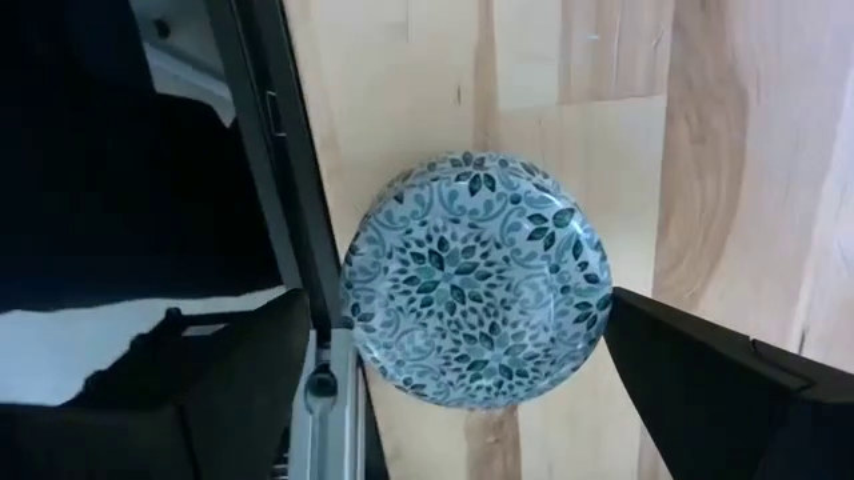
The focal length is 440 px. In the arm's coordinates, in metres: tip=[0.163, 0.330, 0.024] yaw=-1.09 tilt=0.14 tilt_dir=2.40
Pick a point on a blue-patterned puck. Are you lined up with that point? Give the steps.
Blue-patterned puck: pixel (477, 278)
Going straight down, the gripper lands at: (467, 314)
Offset right in the image ≈ 0.002 m
Offset up in the image ≈ 0.012 m
Image right, in the arm's axes = (cos(yaw), sin(yaw)) = (cos(-1.09), sin(-1.09)) = (0.462, -0.887)
Image up, in the arm's axes = (-sin(yaw), cos(yaw)) = (0.887, 0.462)
Move = offset right × image right + offset up × image up = 0.002 × (0.462, -0.887) + 0.012 × (0.887, 0.462) = (0.012, 0.004) m
Goal = tip + move = (0.163, 0.330) + (0.012, 0.004) = (0.175, 0.334) m
Length of the move = √(0.012² + 0.004²) = 0.013 m
Lined up (within 0.02 m)? 0.013 < 0.02, so yes
